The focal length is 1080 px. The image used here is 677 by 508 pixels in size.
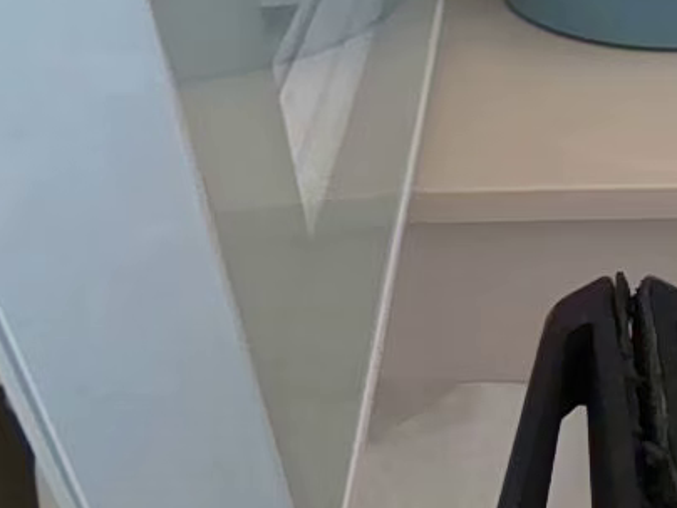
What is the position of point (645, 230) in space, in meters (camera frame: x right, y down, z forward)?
(0.119, -0.010, 0.414)

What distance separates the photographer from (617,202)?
40.9 cm

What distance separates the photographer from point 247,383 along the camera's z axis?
0.199 m

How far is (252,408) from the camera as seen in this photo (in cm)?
20.1

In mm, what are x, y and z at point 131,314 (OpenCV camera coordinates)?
(-34, 11, 193)

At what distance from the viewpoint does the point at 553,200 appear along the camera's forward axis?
1.362 feet

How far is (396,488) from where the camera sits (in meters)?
0.659

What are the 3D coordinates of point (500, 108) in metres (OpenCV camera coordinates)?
(0.070, -0.063, 0.474)

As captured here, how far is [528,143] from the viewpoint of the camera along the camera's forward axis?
44.6cm

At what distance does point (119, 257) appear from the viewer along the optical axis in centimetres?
18.6

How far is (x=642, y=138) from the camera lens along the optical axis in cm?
43.5

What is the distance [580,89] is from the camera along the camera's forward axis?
480 mm
